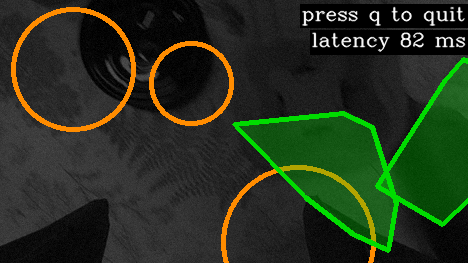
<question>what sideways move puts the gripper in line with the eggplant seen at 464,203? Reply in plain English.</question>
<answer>The lateral shift required before the jaws line up with the eggplant seen at 464,203 is 0.158 m to the right.</answer>
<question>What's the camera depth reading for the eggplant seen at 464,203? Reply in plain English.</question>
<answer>The eggplant seen at 464,203 has a depth from the camera of 0.229 m.</answer>
